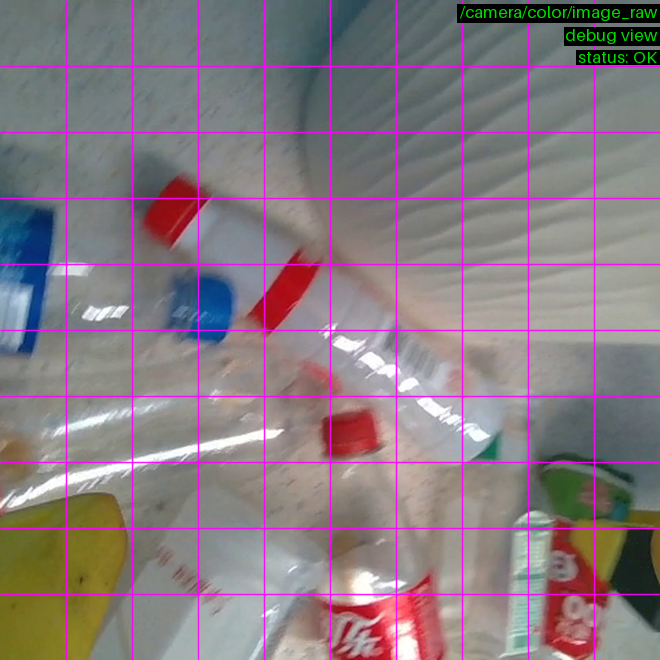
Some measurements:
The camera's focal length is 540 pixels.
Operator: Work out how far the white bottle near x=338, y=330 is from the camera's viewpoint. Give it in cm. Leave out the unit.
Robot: 25.2
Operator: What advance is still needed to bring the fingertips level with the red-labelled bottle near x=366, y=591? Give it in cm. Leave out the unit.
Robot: 10.1
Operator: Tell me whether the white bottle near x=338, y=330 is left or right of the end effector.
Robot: left
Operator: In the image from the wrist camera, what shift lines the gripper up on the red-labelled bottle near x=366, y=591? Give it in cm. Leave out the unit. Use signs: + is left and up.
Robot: (0.9, -15.4)
